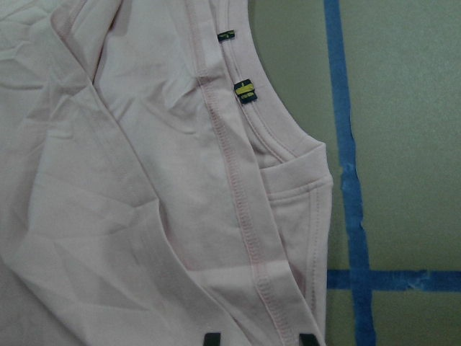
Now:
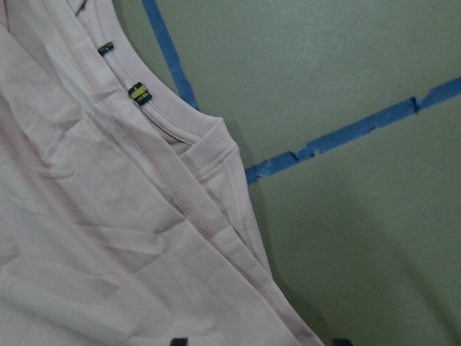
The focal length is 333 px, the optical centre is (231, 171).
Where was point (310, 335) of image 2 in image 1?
out of view
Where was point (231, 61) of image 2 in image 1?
[415, 133]
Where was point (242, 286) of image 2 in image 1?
out of view
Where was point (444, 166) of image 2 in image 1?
out of view
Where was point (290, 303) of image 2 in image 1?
out of view
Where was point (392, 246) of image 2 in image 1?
out of view
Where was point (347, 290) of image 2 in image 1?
out of view
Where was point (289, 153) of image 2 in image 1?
[459, 274]
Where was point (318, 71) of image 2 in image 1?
out of view
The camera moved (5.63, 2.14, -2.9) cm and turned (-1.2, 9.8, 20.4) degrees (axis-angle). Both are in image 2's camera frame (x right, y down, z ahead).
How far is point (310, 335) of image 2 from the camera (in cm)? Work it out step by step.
In image 1: out of view, so can't triangulate
Estimated depth ≈ 18.6 cm
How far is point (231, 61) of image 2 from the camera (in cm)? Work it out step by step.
In image 1: (415, 133)
Lens distortion: small
Without the rotation = (415, 133) rotated by (1.2, -9.8, -20.4) degrees = (325, 81)
Shift in x = 325 - 231 = 94 px
Pixels from centre = 325 - 231 = 94 px
Depth = (focal length · move right - pixels from centre · move ahead) / shift = (333 · 5.63 - 94 · (-2.9)) / 94 = (1874.79 - (-272.6)) / 94 = 2147.39 / 94 = 22.8 cm
